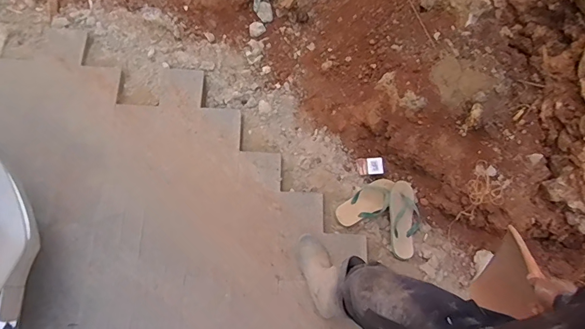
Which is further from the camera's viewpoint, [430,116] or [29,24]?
[29,24]

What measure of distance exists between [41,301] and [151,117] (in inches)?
27.60

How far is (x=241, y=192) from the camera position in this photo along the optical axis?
1.435 meters

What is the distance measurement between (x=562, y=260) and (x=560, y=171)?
0.364 m

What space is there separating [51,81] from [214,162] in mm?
716

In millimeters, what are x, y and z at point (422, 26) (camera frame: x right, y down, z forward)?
(495, -526, 1542)

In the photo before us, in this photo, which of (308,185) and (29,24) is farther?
(29,24)

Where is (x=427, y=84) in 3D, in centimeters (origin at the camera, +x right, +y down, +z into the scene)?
(47.5, -28.0, 142.5)

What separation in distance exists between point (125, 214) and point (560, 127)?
57.47 inches

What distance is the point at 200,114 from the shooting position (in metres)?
1.546

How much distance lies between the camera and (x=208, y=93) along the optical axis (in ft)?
5.264

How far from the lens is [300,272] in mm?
1353

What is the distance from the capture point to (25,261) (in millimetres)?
1171

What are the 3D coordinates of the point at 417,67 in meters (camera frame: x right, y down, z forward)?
(0.459, -0.357, 1.485)

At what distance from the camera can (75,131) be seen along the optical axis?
1.469 meters

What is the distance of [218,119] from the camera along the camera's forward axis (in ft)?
5.062

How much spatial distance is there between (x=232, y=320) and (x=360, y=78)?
98.5 cm

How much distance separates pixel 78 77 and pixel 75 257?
69.1 cm

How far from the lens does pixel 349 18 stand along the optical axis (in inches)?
65.66

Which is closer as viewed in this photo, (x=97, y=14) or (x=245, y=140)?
(x=245, y=140)

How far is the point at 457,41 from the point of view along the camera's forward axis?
4.799 feet
